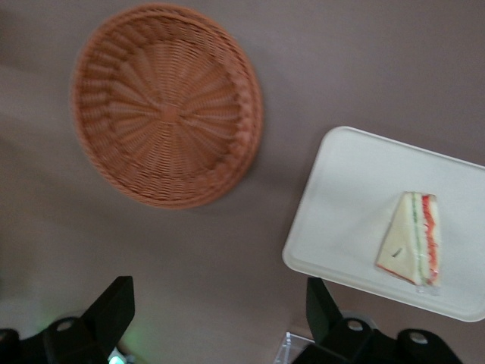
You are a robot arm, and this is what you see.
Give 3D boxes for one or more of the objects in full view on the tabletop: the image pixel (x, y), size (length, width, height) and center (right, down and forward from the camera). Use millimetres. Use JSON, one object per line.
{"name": "brown wicker basket", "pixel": [167, 105], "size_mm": [282, 281, 61], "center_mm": [-111, -104, 457]}

